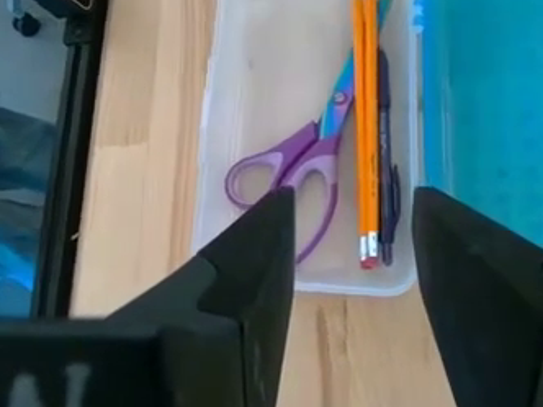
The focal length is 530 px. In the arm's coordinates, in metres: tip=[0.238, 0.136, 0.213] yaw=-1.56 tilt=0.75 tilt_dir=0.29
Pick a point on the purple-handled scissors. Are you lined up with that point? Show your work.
Purple-handled scissors: at (303, 157)
Spot straight below the gripper: (407, 290)
Gap right in the image: about -0.061 m
Gap up in the image: about 0.084 m
Image right, in the arm's axes = (cos(yaw), sin(yaw)) = (cos(-1.56), sin(-1.56)) = (0.011, -1.000)
Image up, in the arm's axes = (-sin(yaw), cos(yaw)) = (1.000, 0.011)
Move = gap right * image right + gap up * image up = -0.061 * (0.011, -1.000) + 0.084 * (1.000, 0.011) = (0.083, 0.062) m
New position = tip + move = (0.238, 0.136) + (0.083, 0.062) = (0.321, 0.198) m
Distance to move = sqrt(0.083^2 + 0.062^2) = 0.104 m
Lined up (within 0.02 m)? 0.104 >= 0.02, so no
